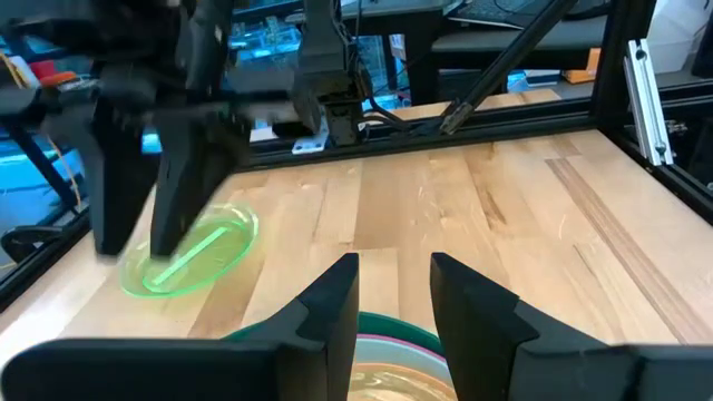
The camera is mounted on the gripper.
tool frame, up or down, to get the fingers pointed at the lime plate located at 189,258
Down
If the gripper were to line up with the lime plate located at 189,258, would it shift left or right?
Left
